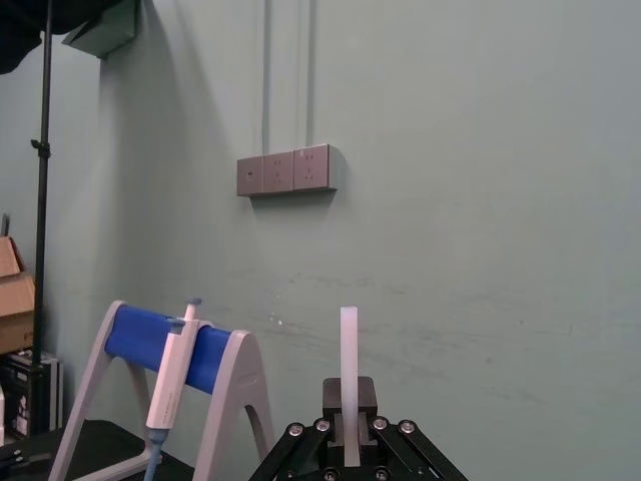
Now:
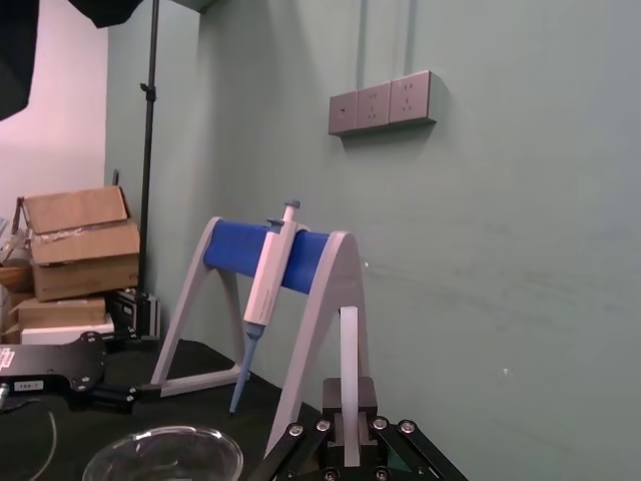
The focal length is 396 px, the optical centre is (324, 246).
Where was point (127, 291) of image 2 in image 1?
[21, 353]
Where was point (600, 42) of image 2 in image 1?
[465, 133]
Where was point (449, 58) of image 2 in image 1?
[345, 132]
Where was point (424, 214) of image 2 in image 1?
[330, 276]
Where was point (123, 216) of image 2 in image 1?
[15, 271]
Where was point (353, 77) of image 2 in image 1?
[258, 141]
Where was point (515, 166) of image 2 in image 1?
[406, 235]
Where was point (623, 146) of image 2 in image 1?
[489, 222]
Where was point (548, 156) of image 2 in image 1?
[432, 227]
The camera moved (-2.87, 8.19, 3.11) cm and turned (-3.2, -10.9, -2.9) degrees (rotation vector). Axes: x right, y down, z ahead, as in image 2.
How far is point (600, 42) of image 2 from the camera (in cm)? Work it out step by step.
In image 1: (465, 133)
Lens distortion: small
Corrected for the turn = (465, 133) rotated by (3.2, 10.9, 2.9) degrees = (568, 107)
Parallax in y = 107 − 42 = 65 px
Pixels from centre = 107 − 246 = -139 px
Depth = (focal length × move down − pixels from centre × move ahead) / parallax = (396 × 8.19 − (-139) × 3.11) / 65 = (3243.24 − (-432.29)) / 65 = 3675.53 / 65 = 56.5 cm
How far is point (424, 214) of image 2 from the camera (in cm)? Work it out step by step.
In image 1: (330, 276)
Lens distortion: small
Corrected for the turn = (330, 276) rotated by (3.2, 10.9, 2.9) degrees = (405, 256)
Parallax in y = 256 − 214 = 42 px
Pixels from centre = 256 − 246 = 10 px
Depth = (focal length × move down − pixels from centre × move ahead) / parallax = (396 × 8.19 − 10 × 3.11) / 42 = (3243.24 − 31.1) / 42 = 3212.14 / 42 = 76.5 cm
